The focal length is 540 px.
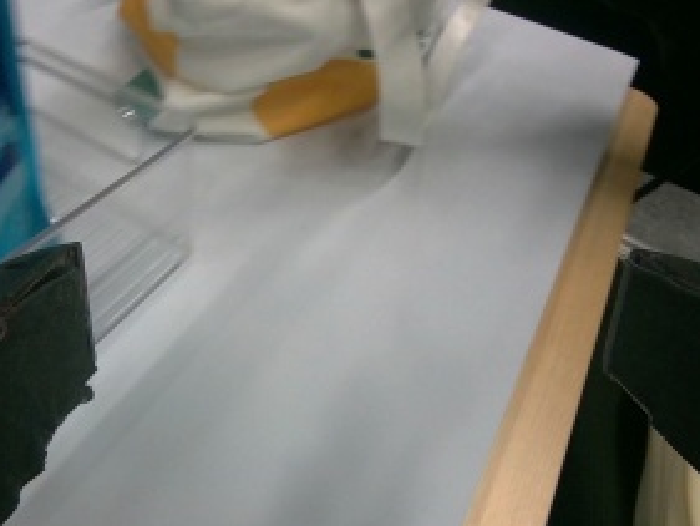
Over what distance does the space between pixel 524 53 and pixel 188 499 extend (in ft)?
1.53

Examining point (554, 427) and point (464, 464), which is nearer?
point (464, 464)

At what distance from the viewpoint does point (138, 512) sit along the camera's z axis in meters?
0.19

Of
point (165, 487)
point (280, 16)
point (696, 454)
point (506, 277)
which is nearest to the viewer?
point (696, 454)

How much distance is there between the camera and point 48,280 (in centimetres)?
7.2

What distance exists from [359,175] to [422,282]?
8.8 centimetres

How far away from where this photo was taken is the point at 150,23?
28.9cm

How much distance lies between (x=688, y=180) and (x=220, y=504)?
1439mm

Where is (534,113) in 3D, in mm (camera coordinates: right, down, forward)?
(143, -117, 434)

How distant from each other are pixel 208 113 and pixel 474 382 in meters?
0.21

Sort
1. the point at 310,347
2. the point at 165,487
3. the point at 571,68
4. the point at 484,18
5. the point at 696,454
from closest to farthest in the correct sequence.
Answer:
the point at 696,454 < the point at 165,487 < the point at 310,347 < the point at 571,68 < the point at 484,18

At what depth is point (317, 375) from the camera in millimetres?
242

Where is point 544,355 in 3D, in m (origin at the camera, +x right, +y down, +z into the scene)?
(0.098, 0.047, 0.286)

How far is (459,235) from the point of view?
12.66 inches

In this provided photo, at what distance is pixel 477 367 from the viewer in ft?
0.86

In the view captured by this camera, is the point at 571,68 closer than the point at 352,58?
No

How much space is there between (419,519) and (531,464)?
60 mm

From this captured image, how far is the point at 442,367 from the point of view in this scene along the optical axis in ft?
0.85

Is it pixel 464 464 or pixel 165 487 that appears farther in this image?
pixel 464 464

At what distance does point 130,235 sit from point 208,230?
0.06 metres

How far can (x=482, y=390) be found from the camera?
0.835 feet

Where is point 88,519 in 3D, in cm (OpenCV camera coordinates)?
(-9.2, 9.0, 18.3)

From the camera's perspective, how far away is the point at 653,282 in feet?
0.27
